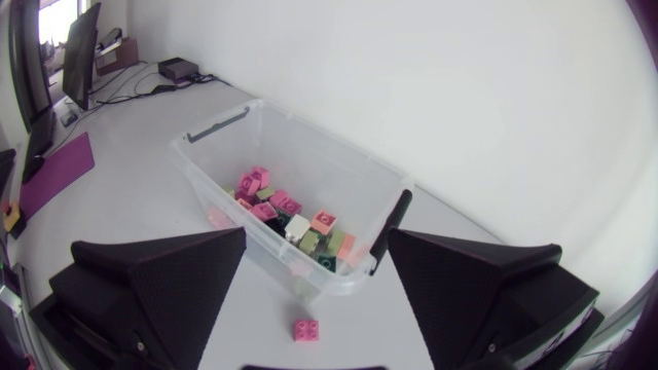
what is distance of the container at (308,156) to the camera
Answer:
approximately 0.361 m
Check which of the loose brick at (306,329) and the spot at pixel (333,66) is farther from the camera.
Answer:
the spot at pixel (333,66)
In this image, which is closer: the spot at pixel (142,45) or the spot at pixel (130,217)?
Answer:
the spot at pixel (130,217)
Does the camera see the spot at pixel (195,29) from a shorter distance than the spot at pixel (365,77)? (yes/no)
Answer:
no
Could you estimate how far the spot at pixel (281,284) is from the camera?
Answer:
approximately 0.327 m
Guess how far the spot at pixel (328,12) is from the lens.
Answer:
approximately 0.474 m
